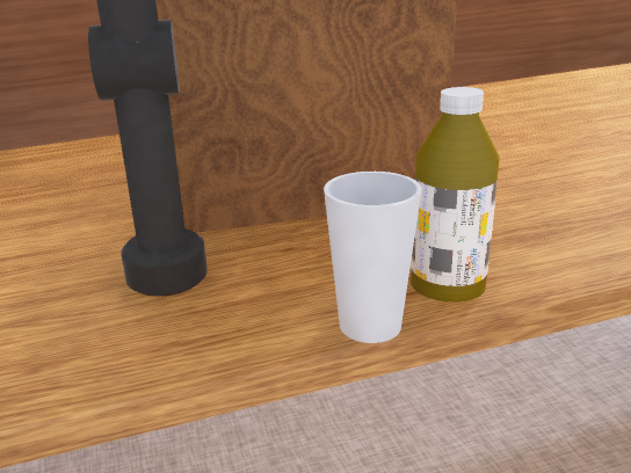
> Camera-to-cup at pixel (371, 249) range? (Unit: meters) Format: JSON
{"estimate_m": 0.43}
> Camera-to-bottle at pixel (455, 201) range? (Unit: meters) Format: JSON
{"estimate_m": 0.48}
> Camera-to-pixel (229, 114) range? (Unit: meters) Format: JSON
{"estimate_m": 0.60}
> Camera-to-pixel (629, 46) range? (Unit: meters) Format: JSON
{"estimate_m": 1.51}
